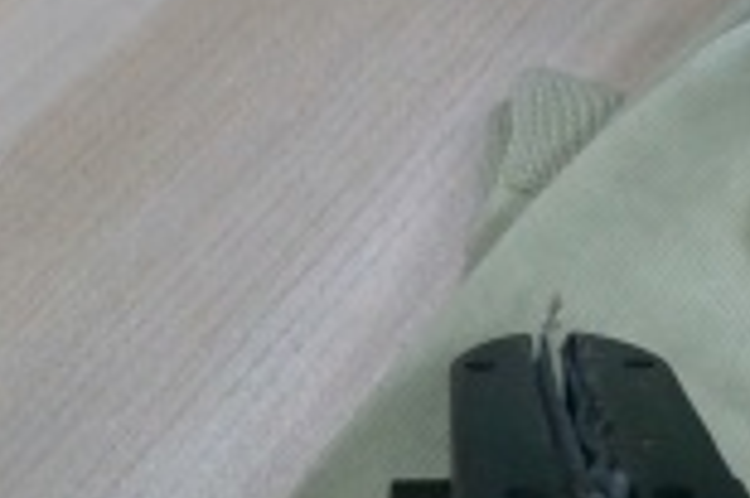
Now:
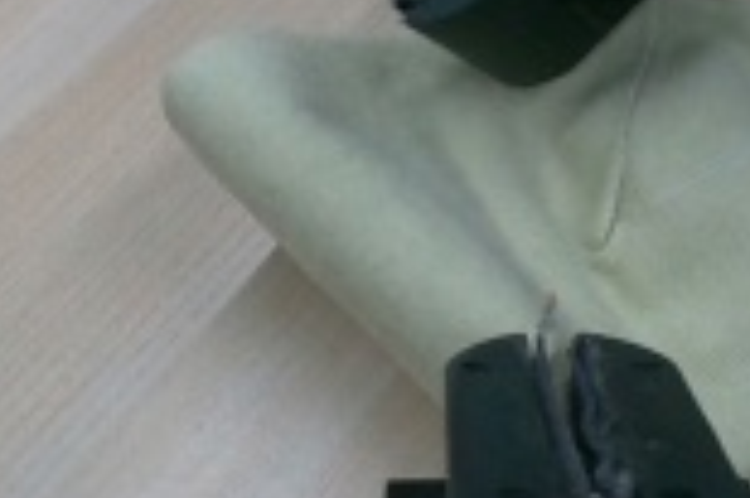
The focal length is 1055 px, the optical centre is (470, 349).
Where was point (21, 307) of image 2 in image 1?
[73, 333]
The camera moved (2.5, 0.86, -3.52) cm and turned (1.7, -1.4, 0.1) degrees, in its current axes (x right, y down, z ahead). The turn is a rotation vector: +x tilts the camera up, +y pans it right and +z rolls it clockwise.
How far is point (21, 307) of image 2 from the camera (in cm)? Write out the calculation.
In image 1: (73, 333)
Lens distortion: small
Corrected for the turn = (73, 333) rotated by (-1.7, 1.4, -0.1) degrees = (102, 365)
Shift in x = 102 - 21 = 81 px
Pixels from centre = 102 - 470 = -368 px
Depth = (focal length · move right - pixels from centre · move ahead) / shift = (1055 · 2.5 - (-368) · (-3.52)) / 81 = (2637.5 - 1295.36) / 81 = 1342.14 / 81 = 16.6 cm
